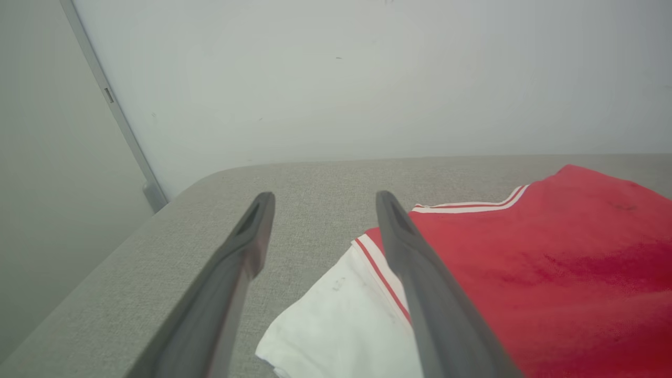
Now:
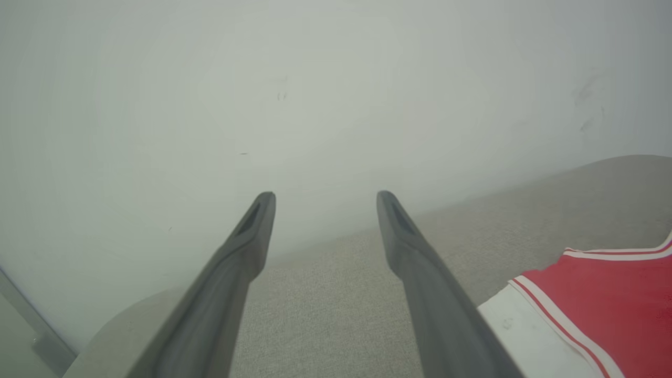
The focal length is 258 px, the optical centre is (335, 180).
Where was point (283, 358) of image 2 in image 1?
[348, 221]
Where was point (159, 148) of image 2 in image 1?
[264, 39]
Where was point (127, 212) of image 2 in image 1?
[229, 96]
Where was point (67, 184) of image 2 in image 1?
[186, 61]
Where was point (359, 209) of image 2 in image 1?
[437, 140]
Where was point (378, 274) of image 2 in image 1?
[448, 185]
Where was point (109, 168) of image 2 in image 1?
[221, 51]
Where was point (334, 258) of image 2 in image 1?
[406, 167]
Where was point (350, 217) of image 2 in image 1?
[425, 146]
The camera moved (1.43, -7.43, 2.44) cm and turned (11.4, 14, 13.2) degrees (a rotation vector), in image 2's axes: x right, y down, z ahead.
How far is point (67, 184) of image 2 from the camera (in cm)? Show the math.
Match in image 1: (186, 61)
Lens distortion: too large to triangulate
Depth ≈ 49.3 cm
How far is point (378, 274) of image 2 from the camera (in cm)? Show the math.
Match in image 1: (448, 185)
Lens distortion: small
Without the rotation = (448, 185) rotated by (-11.4, -14, -13.2) degrees = (384, 217)
Shift in y = 217 - 274 = -57 px
Pixels from centre = 217 - 180 = 37 px
Depth = (focal length · move down - pixels from centre · move ahead) / shift = (258 · (-7.43) - 37 · 2.44) / (-57) = (-1916.94 - 90.28) / (-57) = -2007.22 / (-57) = 35.2 cm
